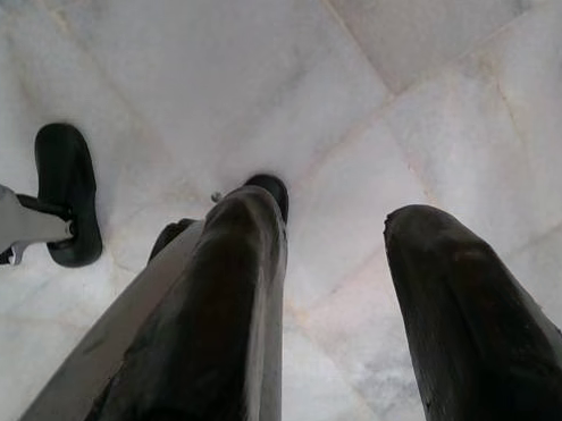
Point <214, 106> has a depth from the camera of 24.1 inches.
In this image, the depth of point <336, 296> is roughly 25.6 inches.
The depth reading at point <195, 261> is 2.9 inches.
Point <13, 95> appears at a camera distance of 24.7 inches.
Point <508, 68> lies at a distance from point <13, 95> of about 26.3 inches.
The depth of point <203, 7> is 23.3 inches.
